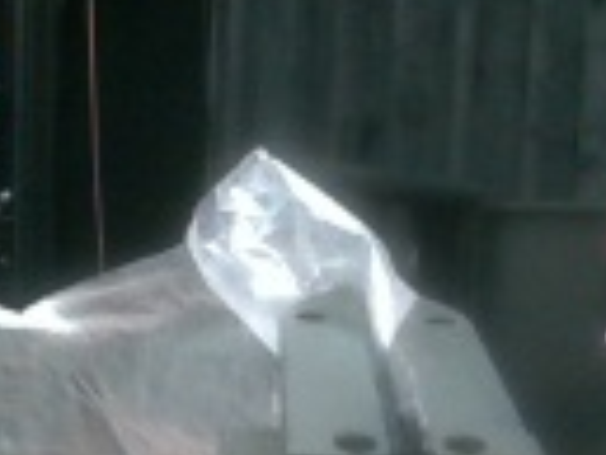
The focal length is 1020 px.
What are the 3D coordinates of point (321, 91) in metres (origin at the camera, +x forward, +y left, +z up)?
(2.396, -0.041, 0.305)

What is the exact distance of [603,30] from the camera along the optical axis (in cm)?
203.7

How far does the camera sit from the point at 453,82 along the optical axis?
2216mm

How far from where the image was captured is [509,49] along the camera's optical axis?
2152 millimetres

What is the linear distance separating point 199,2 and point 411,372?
5.126 feet

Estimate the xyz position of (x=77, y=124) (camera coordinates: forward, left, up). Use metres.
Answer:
(1.642, 0.358, 0.160)

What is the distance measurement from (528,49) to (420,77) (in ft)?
0.809

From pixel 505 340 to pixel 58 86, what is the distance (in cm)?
99.9

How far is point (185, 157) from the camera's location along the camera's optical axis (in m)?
1.610

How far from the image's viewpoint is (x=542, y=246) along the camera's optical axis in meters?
2.005

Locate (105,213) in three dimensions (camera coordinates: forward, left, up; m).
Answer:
(1.636, 0.315, 0.019)

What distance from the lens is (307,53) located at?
2425 mm

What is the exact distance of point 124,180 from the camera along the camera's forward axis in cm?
162.9

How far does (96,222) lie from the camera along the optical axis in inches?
64.38

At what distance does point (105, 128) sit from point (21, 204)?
0.189 meters

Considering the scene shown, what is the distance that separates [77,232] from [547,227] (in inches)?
35.76

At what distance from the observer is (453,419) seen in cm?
8.3

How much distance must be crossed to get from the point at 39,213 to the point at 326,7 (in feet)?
3.478
